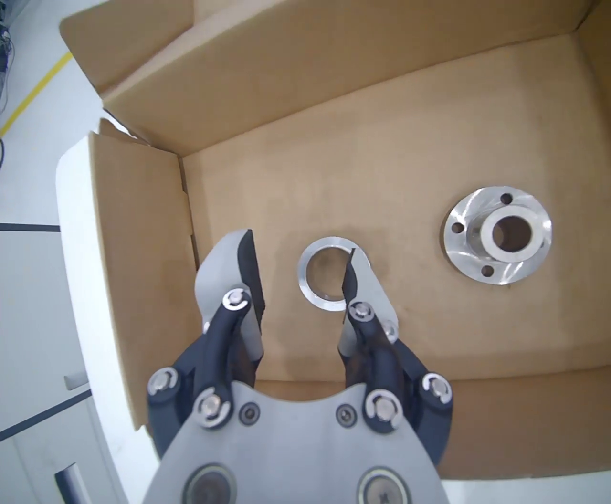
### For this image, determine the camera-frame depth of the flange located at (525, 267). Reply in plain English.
122 millimeters, roughly.

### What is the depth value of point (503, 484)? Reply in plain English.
Point (503, 484) sits about 102 millimeters away.

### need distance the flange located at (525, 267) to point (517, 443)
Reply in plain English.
Best guess: 90 millimeters.

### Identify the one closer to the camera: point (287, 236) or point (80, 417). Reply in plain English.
Point (287, 236) is the nearer one.

